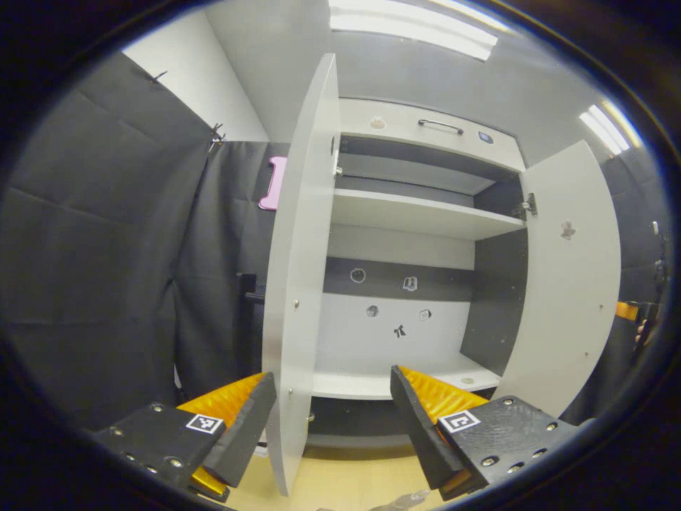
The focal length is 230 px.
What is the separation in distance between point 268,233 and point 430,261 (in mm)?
648

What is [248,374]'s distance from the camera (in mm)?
762

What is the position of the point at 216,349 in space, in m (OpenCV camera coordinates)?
(-0.499, 0.436, 0.750)

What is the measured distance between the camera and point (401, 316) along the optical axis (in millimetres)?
684

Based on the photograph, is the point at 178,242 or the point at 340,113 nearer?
the point at 340,113

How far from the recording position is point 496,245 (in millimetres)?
581

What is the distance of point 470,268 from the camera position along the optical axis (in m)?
0.702

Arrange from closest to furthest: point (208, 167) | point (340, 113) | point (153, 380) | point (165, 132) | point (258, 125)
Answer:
point (340, 113) → point (153, 380) → point (165, 132) → point (208, 167) → point (258, 125)

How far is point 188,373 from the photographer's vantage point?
0.695 meters

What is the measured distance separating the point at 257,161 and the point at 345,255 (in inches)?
28.89

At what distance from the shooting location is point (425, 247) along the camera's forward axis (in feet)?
2.323

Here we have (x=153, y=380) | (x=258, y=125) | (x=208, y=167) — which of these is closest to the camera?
(x=153, y=380)

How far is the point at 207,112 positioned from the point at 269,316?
181.1 cm

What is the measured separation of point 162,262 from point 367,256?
783 millimetres

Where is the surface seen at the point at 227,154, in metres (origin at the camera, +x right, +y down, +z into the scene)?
(-0.572, -0.598, 0.956)

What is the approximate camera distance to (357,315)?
26.90 inches

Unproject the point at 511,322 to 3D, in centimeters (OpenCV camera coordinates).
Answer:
(44.9, 19.2, 44.2)

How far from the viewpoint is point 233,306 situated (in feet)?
2.659

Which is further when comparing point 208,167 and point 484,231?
point 208,167

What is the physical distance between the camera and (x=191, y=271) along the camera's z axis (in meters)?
0.790

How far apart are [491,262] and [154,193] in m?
1.234

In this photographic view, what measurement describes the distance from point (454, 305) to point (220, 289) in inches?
34.60

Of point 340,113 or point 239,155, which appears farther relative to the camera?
point 239,155
